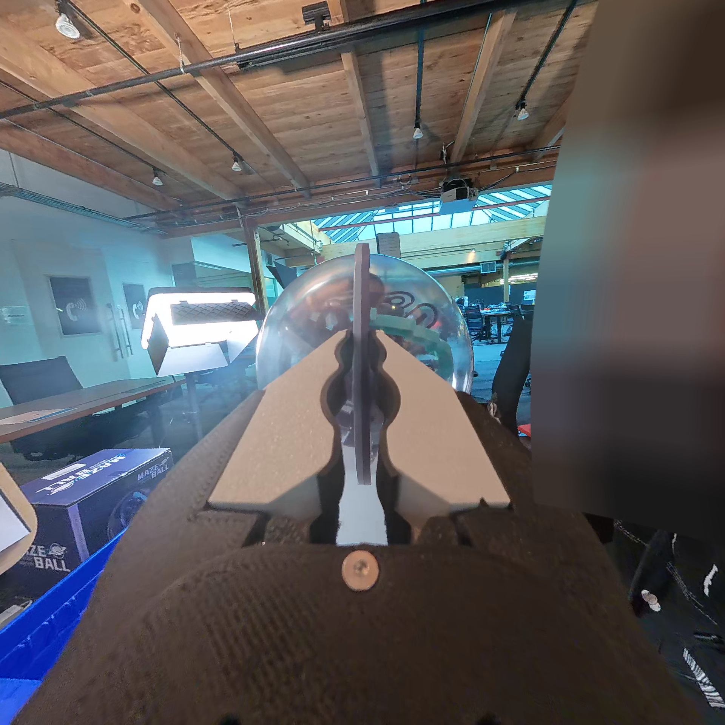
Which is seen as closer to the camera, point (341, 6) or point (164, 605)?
point (164, 605)

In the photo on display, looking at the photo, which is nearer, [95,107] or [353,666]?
[353,666]

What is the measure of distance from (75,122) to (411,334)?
16.866 feet

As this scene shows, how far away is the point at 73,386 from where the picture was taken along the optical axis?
7.604ft

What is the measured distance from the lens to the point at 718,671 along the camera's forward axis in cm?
24.4

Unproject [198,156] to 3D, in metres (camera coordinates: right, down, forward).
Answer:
(-2.258, -2.846, 4.195)

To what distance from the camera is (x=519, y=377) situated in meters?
1.208

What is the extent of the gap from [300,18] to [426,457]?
3.634 m

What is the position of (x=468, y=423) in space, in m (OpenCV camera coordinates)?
(0.029, 0.017, 0.084)

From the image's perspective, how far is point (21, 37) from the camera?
7.649 ft

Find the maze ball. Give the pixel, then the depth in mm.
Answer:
(415,326), 161 mm

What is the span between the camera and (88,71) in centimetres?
270.7

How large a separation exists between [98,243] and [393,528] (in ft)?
20.537

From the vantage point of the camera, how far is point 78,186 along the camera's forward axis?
437.5 centimetres

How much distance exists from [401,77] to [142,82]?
2.360 meters

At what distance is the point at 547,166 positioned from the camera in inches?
188.80

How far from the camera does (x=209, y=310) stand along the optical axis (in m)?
0.627

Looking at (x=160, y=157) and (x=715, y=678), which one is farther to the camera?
(x=160, y=157)
